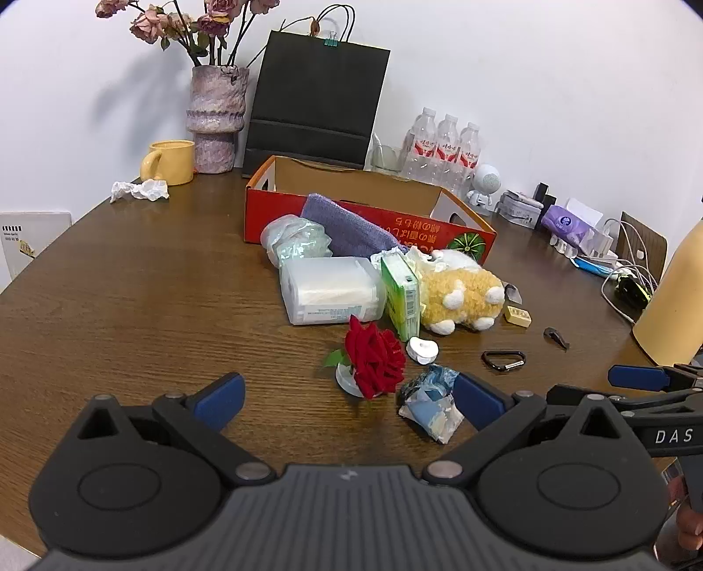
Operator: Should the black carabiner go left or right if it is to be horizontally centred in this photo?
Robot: Left
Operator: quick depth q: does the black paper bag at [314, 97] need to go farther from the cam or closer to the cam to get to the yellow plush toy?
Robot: Closer
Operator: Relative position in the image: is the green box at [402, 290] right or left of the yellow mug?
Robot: Right
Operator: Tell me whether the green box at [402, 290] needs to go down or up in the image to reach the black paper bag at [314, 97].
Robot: Up
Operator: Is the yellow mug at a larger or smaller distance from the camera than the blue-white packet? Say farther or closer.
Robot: Farther
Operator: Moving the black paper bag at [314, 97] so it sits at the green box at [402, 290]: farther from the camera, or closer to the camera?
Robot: Closer
